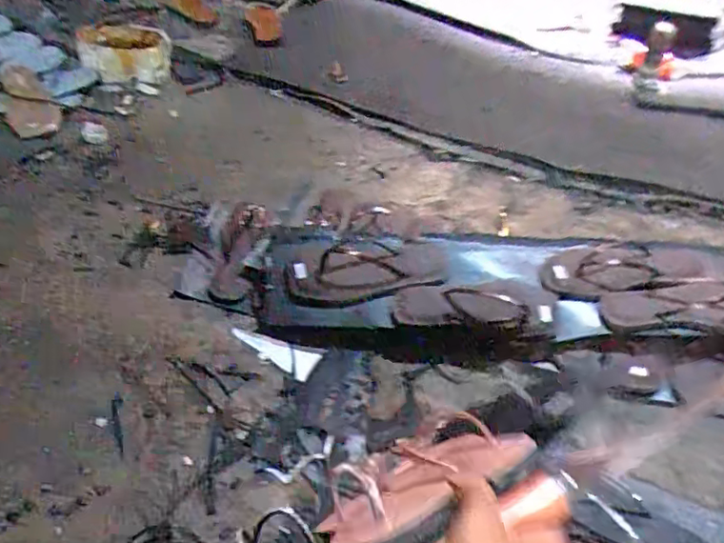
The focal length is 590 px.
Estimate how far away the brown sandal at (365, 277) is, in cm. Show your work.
Opposite edges: (285, 289), (443, 251)
Actual span ≈ 25.0 cm
Span in pixels = sqrt((443 - 285)^2 + (289 - 251)^2) = 163 px
Distance from the camera = focal length * actual span / span in pixels = 590 * 25.0 / 163 = 90.5 cm
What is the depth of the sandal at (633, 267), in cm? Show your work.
Opposite edges: (540, 283), (702, 258)
Actual span ≈ 24.4 cm
Span in pixels = sqrt((702 - 540)^2 + (283 - 258)^2) = 164 px
Distance from the camera = focal length * actual span / span in pixels = 590 * 24.4 / 164 = 87.8 cm
